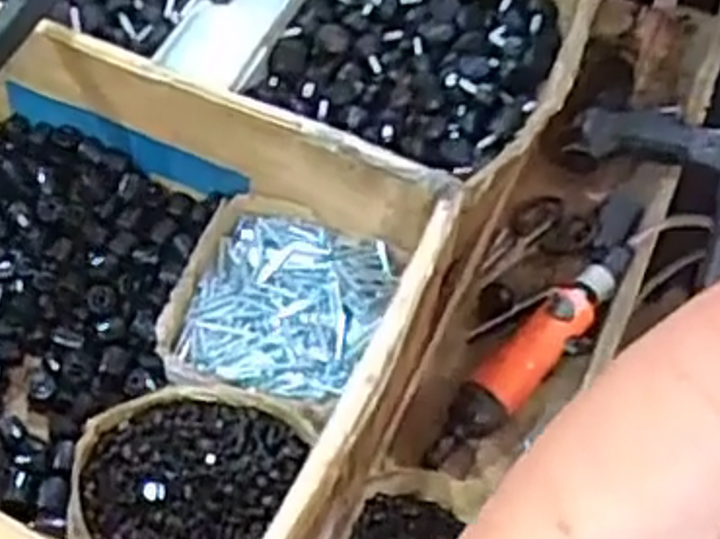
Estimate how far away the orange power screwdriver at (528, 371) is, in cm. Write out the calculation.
Edges: (628, 251), (428, 466)
Actual size across the view ≈ 22.6 cm
Size in pixels = √((628 - 428)² + (466 - 251)²) = 294 px
Focal length ≈ 1110 px
Depth = focal length · actual size / size in pixels = 1110 · 22.6 / 294 = 85.3 cm
